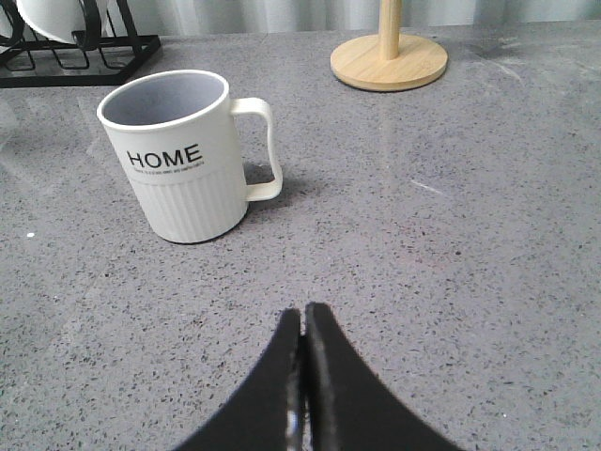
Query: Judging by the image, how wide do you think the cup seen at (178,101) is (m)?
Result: ~0.10 meters
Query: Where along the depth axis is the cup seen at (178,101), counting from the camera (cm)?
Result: ~33 centimeters
